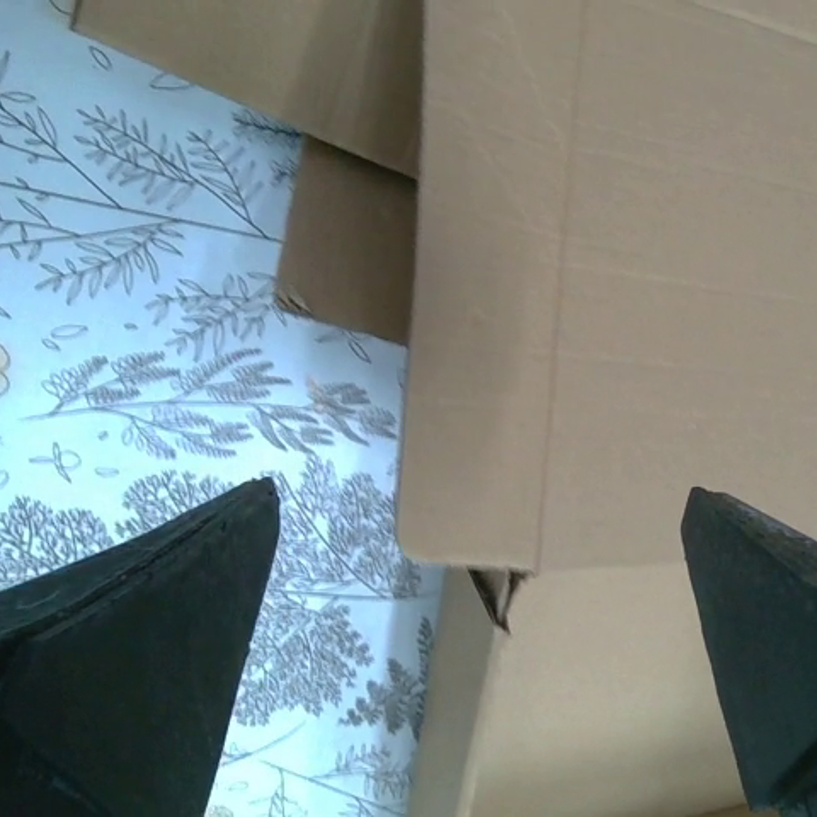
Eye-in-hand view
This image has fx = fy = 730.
Is the box near (768,290) right of the gripper or left of it?
A: left B: right
B: right
How far ahead, along the approach direction, is the box near (768,290) from the gripper fingers?
A: 45 mm B: 111 mm C: 70 mm D: 174 mm
B: 111 mm
